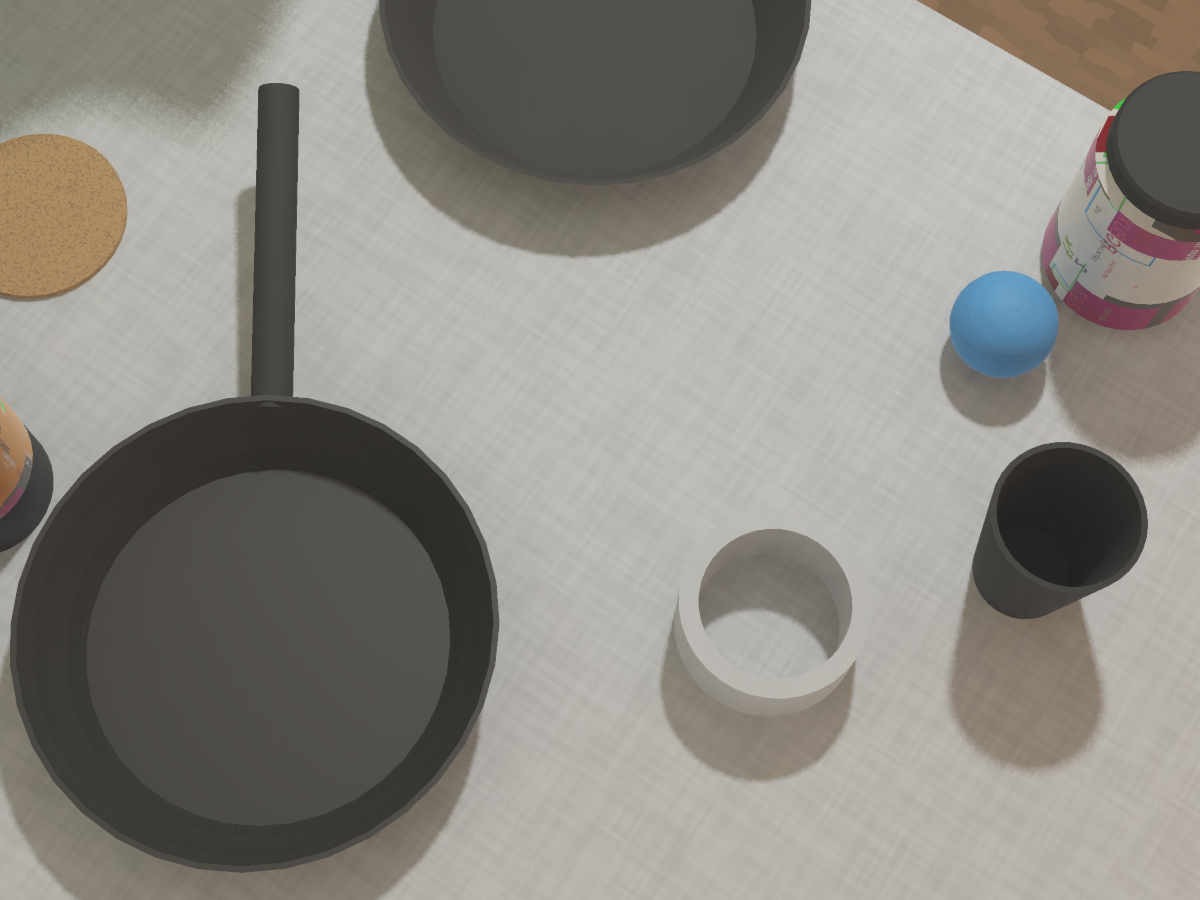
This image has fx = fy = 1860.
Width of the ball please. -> Approx. 5.5 cm.
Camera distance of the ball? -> Approx. 96.1 cm.
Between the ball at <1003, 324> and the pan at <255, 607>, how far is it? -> Approx. 41.2 cm.
